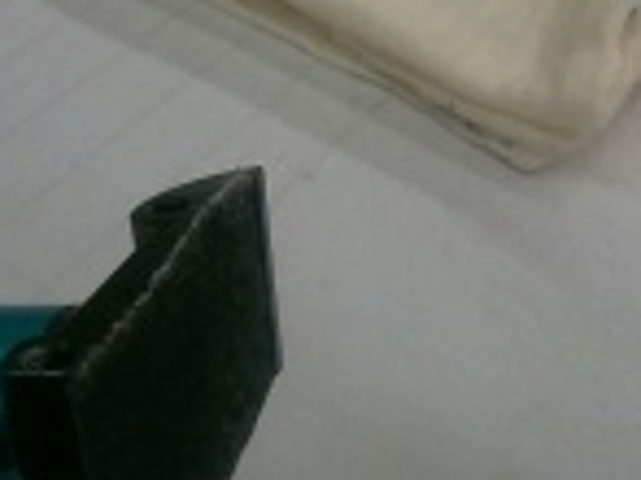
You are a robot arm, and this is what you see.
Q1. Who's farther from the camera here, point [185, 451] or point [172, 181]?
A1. Point [172, 181]

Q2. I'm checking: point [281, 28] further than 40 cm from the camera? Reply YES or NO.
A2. NO

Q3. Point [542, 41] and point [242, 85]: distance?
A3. 6.7 cm

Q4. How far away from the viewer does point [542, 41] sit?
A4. 18.4 cm

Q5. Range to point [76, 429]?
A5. 7.0 cm

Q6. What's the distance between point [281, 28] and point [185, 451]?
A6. 14.9 cm

